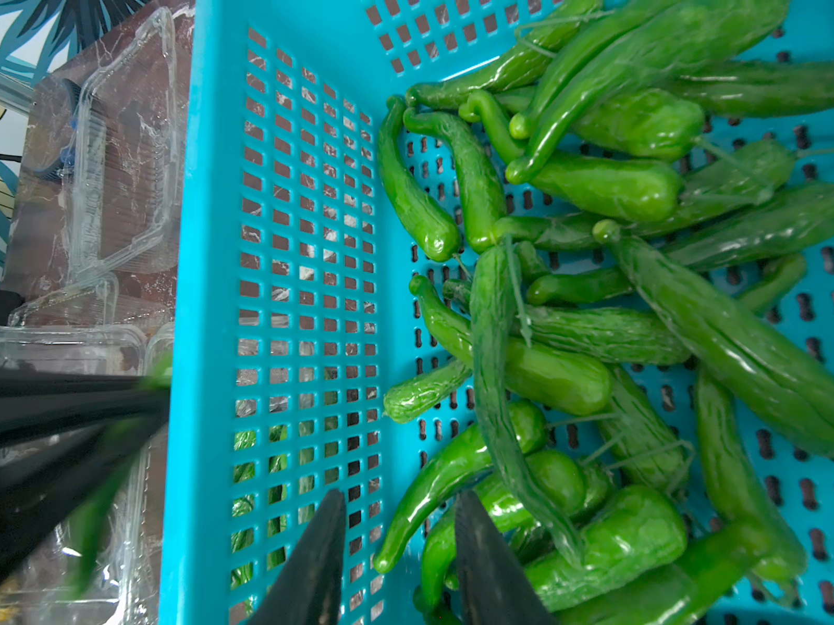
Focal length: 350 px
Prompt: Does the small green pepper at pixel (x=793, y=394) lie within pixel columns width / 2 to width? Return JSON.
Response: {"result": "yes"}

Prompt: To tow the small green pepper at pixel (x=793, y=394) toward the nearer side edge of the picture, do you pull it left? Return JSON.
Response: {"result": "no"}

